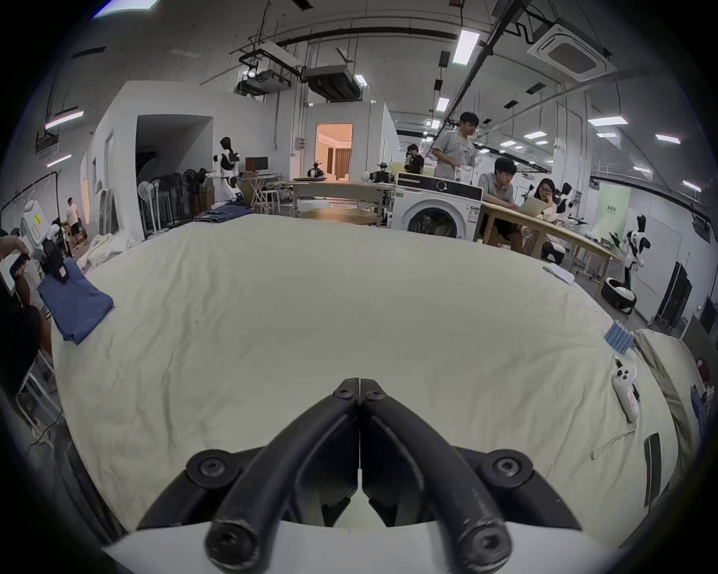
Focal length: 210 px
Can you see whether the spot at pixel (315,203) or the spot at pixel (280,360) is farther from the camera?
spot at pixel (315,203)
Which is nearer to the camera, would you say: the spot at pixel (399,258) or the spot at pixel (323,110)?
spot at pixel (399,258)
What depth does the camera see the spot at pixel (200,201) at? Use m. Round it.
3.5
